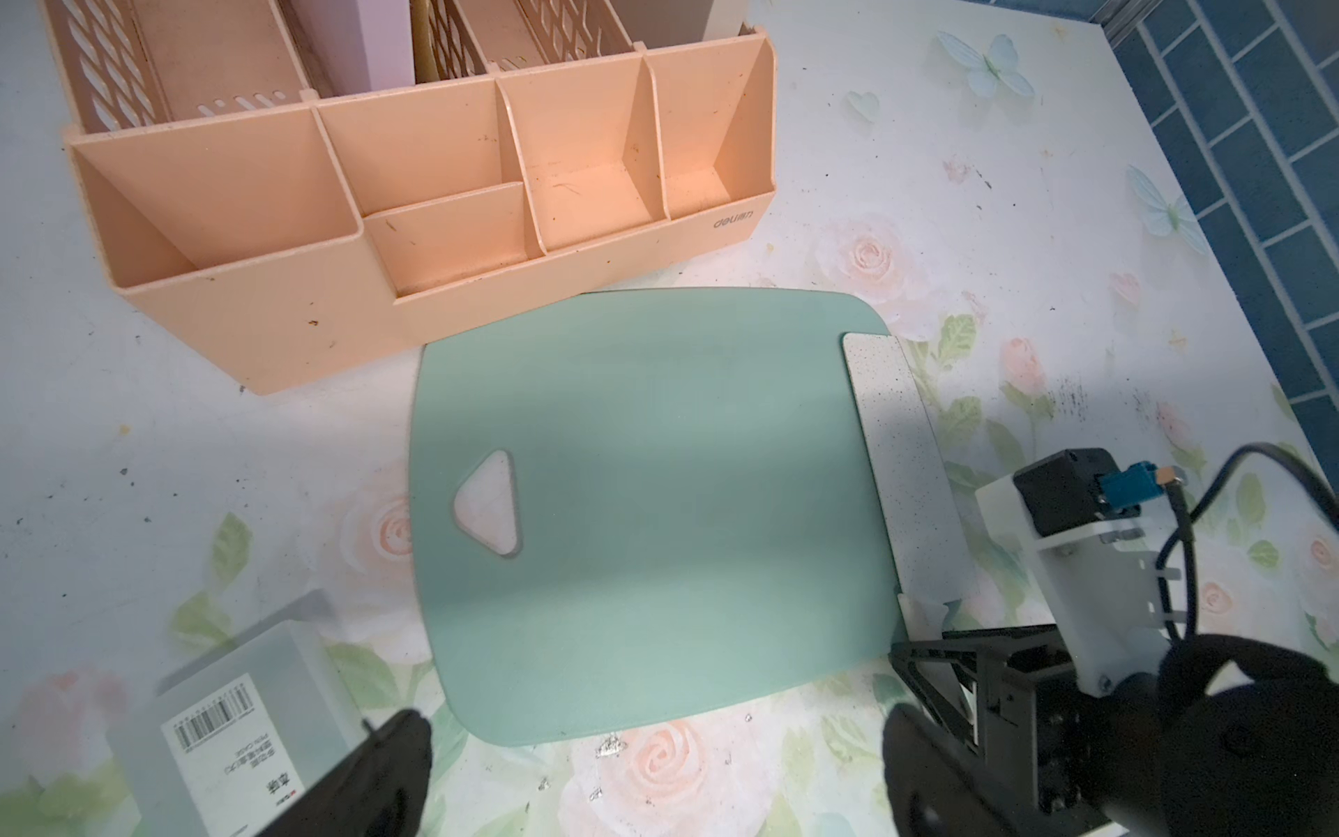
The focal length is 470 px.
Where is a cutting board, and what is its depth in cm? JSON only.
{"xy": [652, 508], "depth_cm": 28.2}
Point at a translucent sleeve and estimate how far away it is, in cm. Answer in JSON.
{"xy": [232, 718], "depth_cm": 19.6}
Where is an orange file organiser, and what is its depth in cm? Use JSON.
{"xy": [436, 217], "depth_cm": 23.4}
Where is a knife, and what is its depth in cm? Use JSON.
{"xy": [895, 450], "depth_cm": 33.3}
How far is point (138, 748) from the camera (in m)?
0.187
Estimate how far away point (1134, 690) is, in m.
0.187
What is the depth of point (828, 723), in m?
0.274
